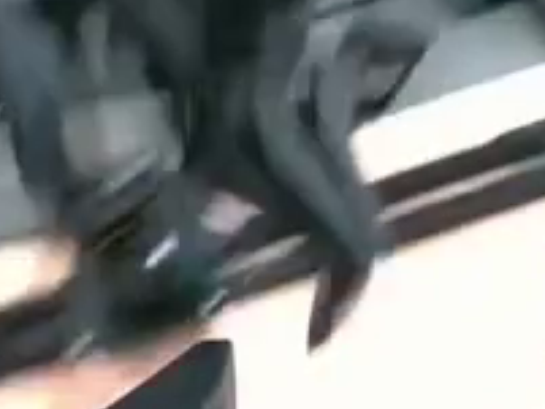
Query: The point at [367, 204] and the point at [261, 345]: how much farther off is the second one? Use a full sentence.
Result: Taking the point at [367, 204] as the reference, the point at [261, 345] is farther away by 33.5 cm.
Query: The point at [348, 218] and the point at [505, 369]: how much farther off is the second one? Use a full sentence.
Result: Taking the point at [348, 218] as the reference, the point at [505, 369] is farther away by 25.9 cm.
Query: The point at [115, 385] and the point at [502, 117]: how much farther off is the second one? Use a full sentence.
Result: Taking the point at [115, 385] as the reference, the point at [502, 117] is farther away by 11.7 cm.
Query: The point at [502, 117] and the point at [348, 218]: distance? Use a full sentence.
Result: A string stretched from the point at [502, 117] to the point at [348, 218] would measure 50.9 cm.
